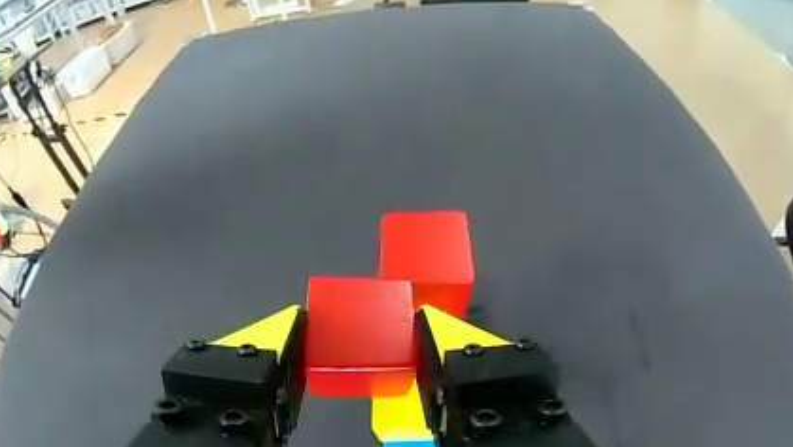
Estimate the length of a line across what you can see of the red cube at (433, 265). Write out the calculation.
Real span ≈ 3.0 cm
Edge pixels: (381, 265), (472, 265)
Apparent span = 472 - 381 = 91 px
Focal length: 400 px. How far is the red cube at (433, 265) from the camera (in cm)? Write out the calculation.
Distance = focal length · real span / apparent span = 400 · 3.0 / 91 = 13.2 cm
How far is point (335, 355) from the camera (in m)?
0.09
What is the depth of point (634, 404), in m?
0.16
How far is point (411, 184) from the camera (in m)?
0.32
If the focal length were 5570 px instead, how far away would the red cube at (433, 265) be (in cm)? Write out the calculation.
Distance = focal length · real span / apparent span = 5570 · 3.0 / 91 = 183.6 cm
